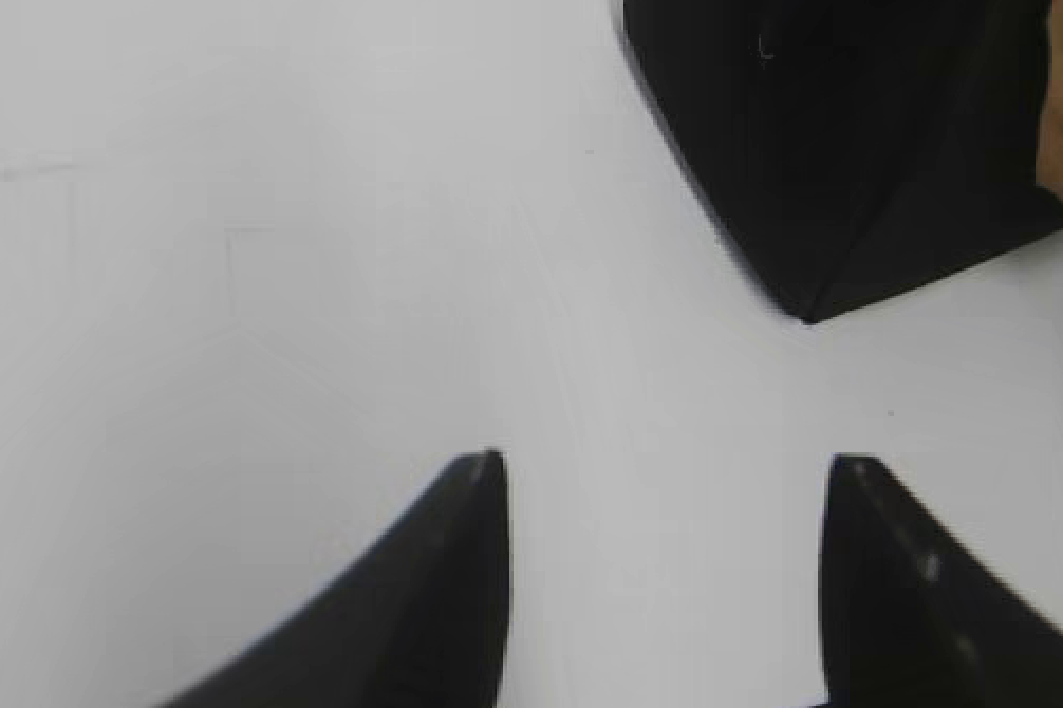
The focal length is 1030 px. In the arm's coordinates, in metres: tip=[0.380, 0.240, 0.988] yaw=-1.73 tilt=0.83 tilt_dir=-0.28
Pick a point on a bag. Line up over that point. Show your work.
Bag: pixel (949, 17)
Where the gripper would land: (561, 682)
Offset right in the image ≈ 0.077 m
Offset up in the image ≈ 0.138 m
Image right, in the arm's axes = (cos(yaw), sin(yaw)) = (cos(-1.73), sin(-1.73)) = (-0.159, -0.987)
Image up, in the arm's axes = (-sin(yaw), cos(yaw)) = (0.987, -0.159)
Move = offset right × image right + offset up × image up = 0.077 × (-0.159, -0.987) + 0.138 × (0.987, -0.159) = (0.124, -0.098) m
New position = tip + move = (0.380, 0.240) + (0.124, -0.098) = (0.504, 0.142) m
Length of the move = √(0.124² + (-0.098)²) = 0.158 m
Lined up before moving (within 0.02 m)? 0.158 ≥ 0.02, so no
